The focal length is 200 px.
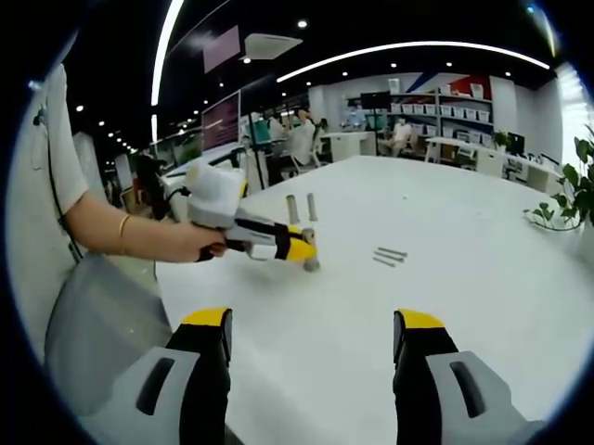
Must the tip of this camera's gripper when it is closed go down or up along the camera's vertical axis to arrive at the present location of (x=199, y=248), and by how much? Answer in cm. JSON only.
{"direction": "up", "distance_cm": 3.2}

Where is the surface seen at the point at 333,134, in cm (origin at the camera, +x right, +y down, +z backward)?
(50.6, -174.5, -346.5)

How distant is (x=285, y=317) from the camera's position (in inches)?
8.86

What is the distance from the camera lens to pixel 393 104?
164.98 inches

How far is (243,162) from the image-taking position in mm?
1999

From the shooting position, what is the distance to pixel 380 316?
0.205 metres

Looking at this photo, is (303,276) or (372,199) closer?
(303,276)

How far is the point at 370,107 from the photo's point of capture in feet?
10.770

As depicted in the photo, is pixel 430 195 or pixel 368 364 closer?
pixel 368 364

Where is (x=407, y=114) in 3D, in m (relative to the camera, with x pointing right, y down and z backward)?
(2.636, -2.921, -4.058)

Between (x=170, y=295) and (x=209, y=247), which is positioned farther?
(x=170, y=295)

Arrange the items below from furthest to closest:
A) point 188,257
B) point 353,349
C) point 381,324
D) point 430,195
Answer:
point 430,195 > point 188,257 > point 381,324 > point 353,349

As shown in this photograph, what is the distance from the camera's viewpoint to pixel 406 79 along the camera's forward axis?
3.819 m

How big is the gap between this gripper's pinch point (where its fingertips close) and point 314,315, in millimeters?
109

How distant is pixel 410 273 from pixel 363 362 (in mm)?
155

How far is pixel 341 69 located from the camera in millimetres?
4421

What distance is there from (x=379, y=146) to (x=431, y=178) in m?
3.840

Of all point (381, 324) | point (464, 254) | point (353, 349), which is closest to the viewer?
point (353, 349)

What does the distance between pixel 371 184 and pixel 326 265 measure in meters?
0.417

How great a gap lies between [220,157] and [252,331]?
0.621 m

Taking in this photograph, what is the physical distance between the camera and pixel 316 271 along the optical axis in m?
0.296

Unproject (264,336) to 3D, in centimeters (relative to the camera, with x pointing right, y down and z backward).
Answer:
(-5.0, 13.0, -20.2)

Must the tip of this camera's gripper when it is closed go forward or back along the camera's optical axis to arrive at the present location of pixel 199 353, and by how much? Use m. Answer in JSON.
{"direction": "back", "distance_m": 0.043}

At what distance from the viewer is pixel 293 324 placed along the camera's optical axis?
0.214 m

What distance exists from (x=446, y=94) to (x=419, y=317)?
5.460m

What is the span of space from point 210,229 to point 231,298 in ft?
0.366

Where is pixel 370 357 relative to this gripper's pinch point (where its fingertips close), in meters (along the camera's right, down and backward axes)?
(0.061, 0.073, -0.036)
